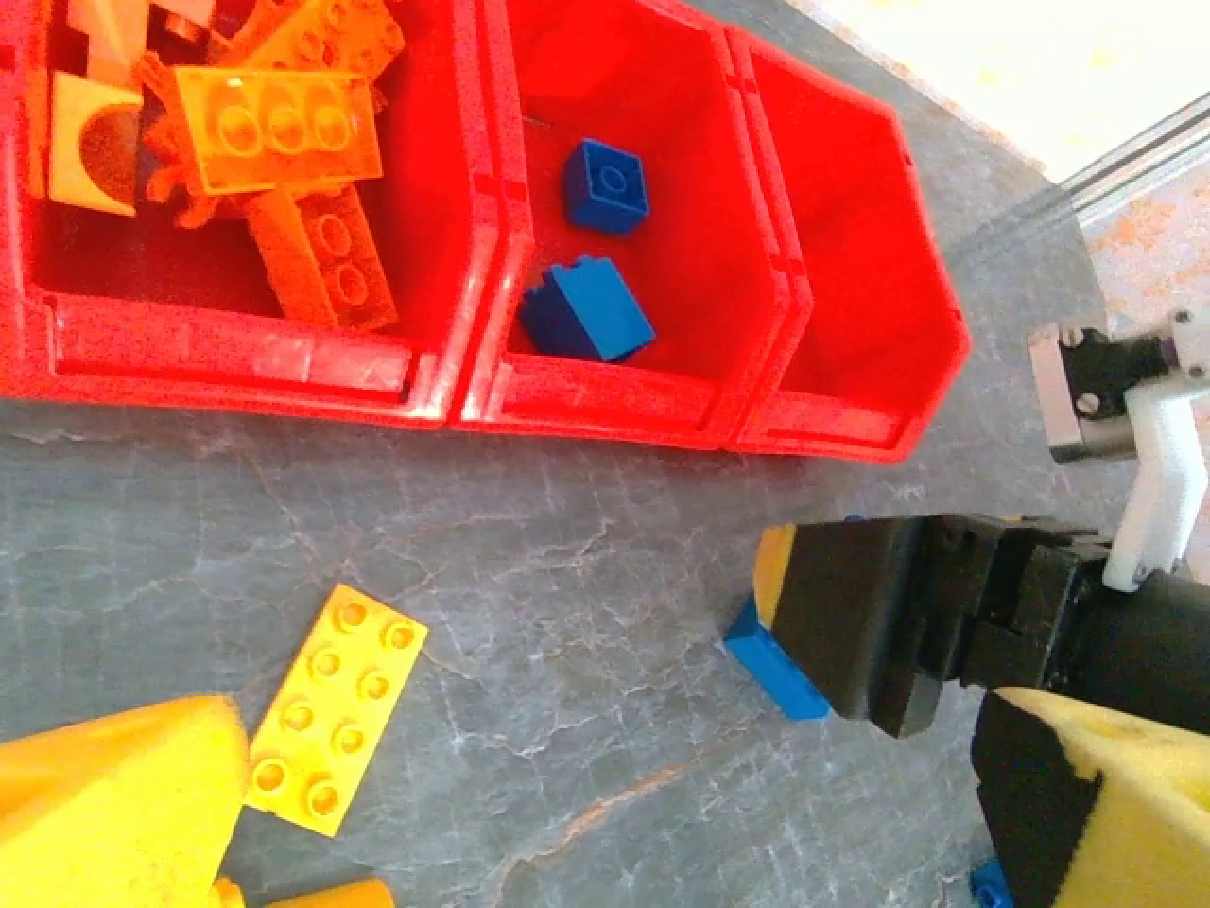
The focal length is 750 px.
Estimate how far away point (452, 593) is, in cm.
25.5
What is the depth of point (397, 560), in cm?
24.8
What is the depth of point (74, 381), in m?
0.184
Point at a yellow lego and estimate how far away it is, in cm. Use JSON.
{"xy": [322, 729], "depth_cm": 21.0}
